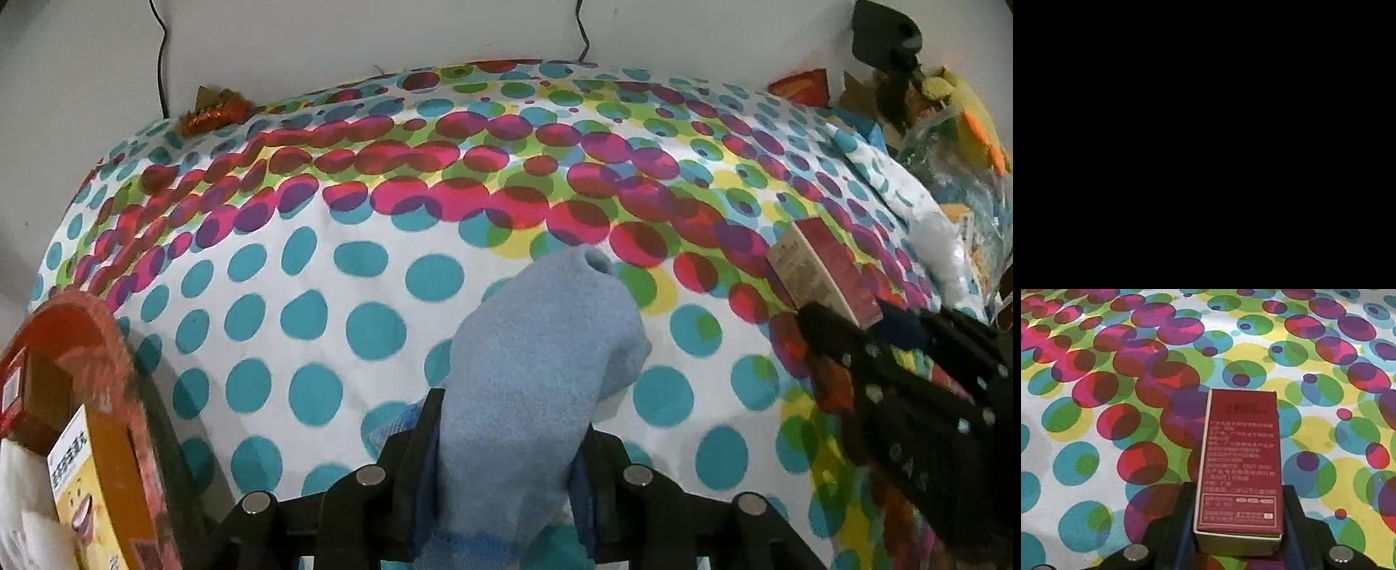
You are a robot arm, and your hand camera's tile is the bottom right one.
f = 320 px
Operator: How wide do my fingers need to spread to hold the dark red carton at x=1240, y=461 in centimeters?
Robot: Approximately 2.8 centimetres.
Operator: Guess how far the dark red carton at x=1240, y=461 is from the lens. Report lengths in centimeters.
Robot: Approximately 10.9 centimetres.
